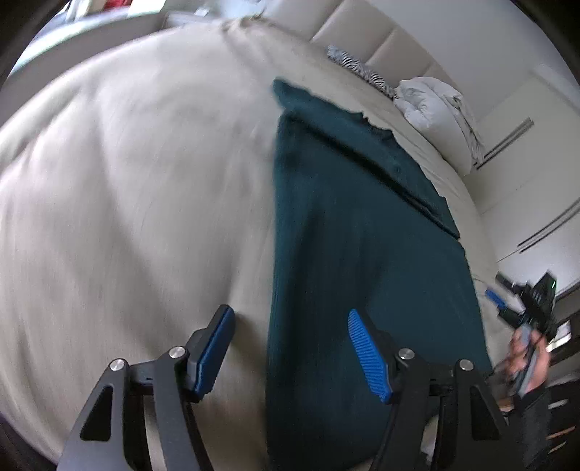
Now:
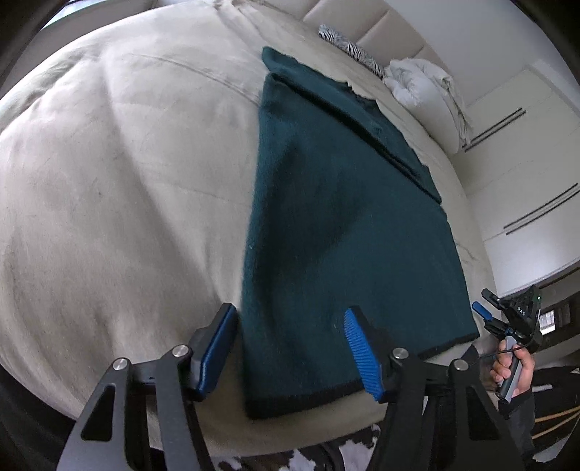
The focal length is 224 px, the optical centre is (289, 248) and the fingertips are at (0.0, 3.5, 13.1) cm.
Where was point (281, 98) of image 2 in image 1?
[297, 144]
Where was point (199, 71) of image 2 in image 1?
[205, 117]
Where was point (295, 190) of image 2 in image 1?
[317, 267]
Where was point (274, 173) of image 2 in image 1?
[295, 251]
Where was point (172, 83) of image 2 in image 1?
[174, 134]
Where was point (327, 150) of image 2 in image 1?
[347, 204]
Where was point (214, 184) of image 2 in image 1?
[226, 274]
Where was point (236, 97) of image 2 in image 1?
[247, 150]
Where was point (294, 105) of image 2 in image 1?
[311, 153]
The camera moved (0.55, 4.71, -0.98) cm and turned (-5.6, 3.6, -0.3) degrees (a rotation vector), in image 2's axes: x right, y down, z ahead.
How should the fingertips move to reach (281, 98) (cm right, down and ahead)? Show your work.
In image 1: (297, 144)
Lens distortion: too large to triangulate
Depth by eye ≈ 22.6 cm
Right of the camera ≈ -1.0 cm
Down from the camera ≈ -18.3 cm
Offset = (right, down, depth) - fingertips = (-1.0, -18.3, 22.6) - (0.0, 3.5, 13.1) = (-1.0, -21.8, 9.5) cm
Would closing now pinch that exact spot? no
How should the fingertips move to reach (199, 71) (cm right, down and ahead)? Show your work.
In image 1: (205, 117)
Lens distortion: too large to triangulate
Depth by eye ≈ 17.8 cm
Right of the camera ≈ -10.2 cm
Down from the camera ≈ -20.1 cm
Offset = (right, down, depth) - fingertips = (-10.2, -20.1, 17.8) - (0.0, 3.5, 13.1) = (-10.2, -23.6, 4.7) cm
Would closing now pinch that exact spot? no
